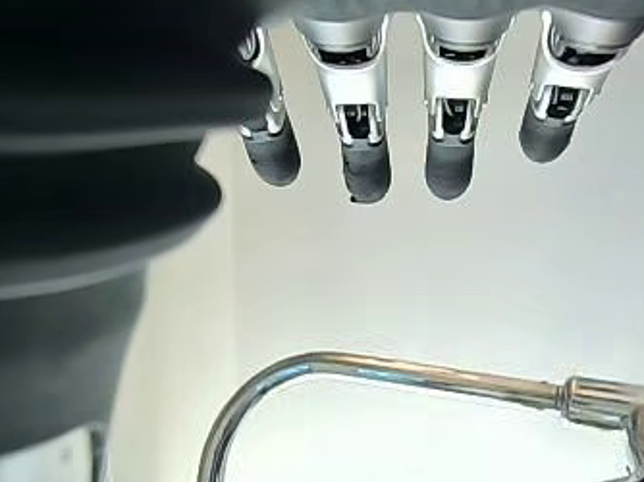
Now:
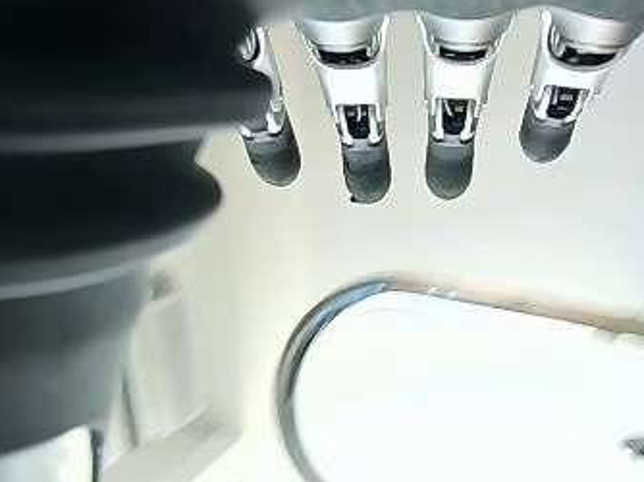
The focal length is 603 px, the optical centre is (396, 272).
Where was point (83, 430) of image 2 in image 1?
on the gripper
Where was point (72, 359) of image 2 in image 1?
on the gripper
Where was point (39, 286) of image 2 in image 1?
on the gripper
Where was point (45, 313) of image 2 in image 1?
on the gripper
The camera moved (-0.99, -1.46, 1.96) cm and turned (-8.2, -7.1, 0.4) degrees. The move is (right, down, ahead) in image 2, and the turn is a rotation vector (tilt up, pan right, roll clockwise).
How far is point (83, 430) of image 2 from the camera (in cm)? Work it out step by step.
Match in image 1: it moves with the camera, so can't triangulate
Depth ≈ 6.1 cm
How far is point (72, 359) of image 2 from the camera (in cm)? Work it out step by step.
Match in image 1: it moves with the camera, so can't triangulate
Depth ≈ 5.6 cm
